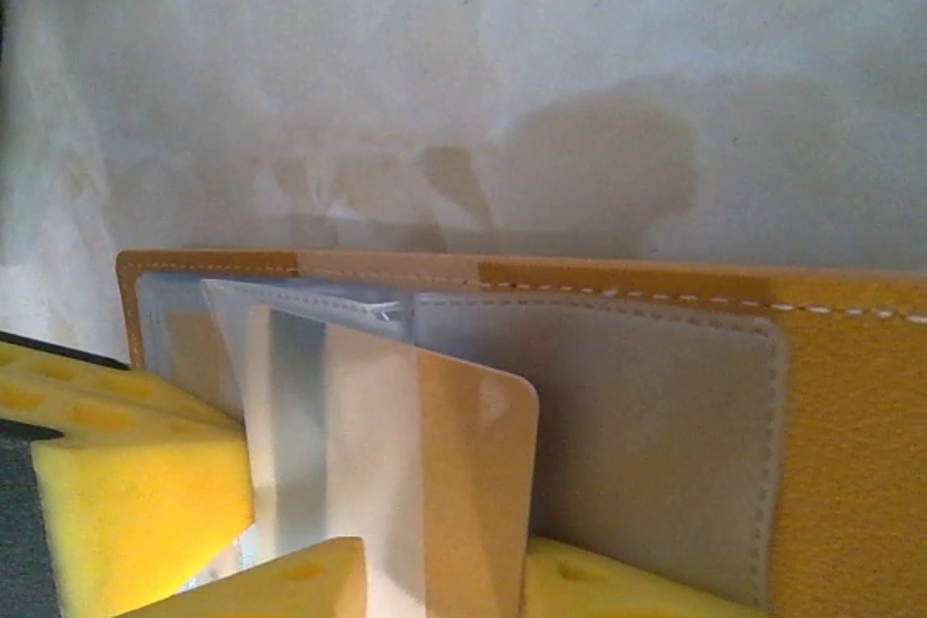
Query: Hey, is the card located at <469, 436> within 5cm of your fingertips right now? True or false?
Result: true
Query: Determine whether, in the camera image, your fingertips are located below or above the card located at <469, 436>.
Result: below
